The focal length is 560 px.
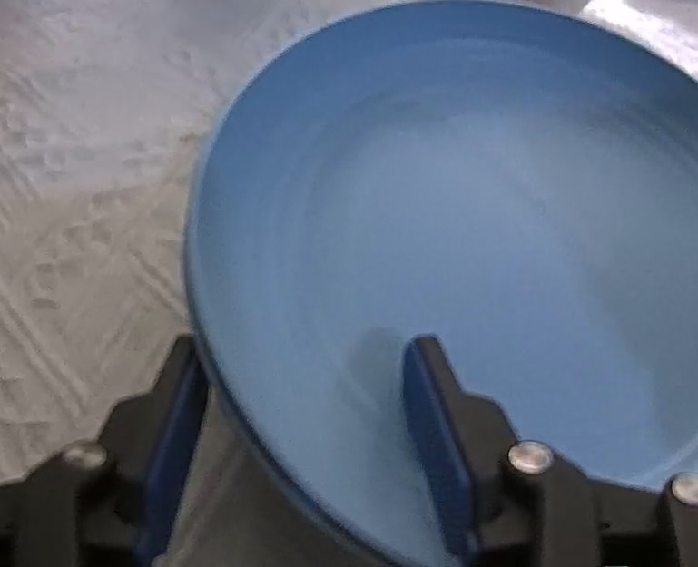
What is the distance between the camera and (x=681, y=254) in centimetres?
16.0

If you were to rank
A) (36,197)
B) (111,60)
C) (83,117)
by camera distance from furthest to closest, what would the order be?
(111,60)
(83,117)
(36,197)

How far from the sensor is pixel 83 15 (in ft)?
0.781

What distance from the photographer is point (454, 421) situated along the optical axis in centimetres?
9.2

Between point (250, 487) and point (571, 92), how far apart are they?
17.1 cm

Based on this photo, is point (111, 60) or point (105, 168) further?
point (111, 60)

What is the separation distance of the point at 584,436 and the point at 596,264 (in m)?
0.056

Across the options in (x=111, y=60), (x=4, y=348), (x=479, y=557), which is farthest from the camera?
(x=111, y=60)

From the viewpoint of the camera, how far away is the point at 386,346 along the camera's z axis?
137mm

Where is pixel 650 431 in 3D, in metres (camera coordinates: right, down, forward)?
(0.080, 0.041, 0.129)

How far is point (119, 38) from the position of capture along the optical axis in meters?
0.228

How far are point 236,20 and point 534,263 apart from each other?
18.1 centimetres

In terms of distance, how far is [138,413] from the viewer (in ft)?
0.294

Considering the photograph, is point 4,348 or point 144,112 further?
point 144,112

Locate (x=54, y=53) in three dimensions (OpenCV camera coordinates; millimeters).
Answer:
(-139, -106, 220)

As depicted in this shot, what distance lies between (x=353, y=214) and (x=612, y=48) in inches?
4.84

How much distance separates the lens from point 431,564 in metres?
0.086

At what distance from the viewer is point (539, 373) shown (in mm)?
138

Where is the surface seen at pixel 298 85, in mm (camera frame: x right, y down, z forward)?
(-15, -60, 161)

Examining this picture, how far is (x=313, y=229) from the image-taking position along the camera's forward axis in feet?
0.490

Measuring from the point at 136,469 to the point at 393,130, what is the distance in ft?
0.434

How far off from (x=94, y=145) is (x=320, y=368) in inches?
5.06
